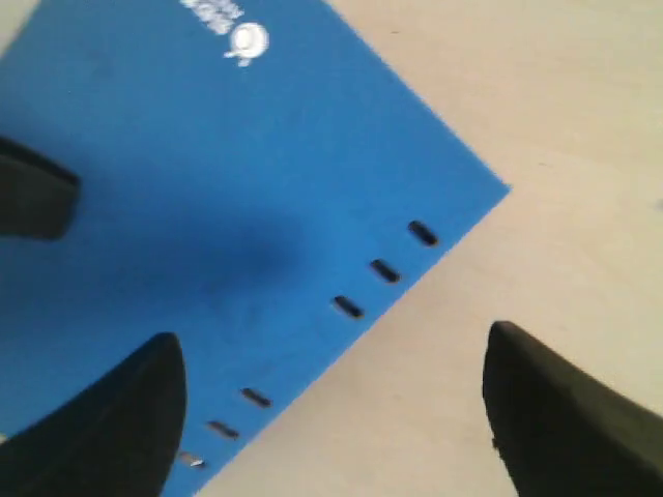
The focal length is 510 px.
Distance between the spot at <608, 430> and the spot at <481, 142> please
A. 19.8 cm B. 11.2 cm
A. 19.8 cm
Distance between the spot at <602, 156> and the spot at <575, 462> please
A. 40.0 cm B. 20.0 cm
B. 20.0 cm
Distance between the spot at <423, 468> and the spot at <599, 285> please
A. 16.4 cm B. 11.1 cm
B. 11.1 cm
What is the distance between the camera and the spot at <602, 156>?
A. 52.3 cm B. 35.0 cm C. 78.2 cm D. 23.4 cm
D. 23.4 cm
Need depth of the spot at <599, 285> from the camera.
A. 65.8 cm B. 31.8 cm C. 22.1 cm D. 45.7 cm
C. 22.1 cm
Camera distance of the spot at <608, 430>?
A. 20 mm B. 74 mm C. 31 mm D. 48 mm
B. 74 mm
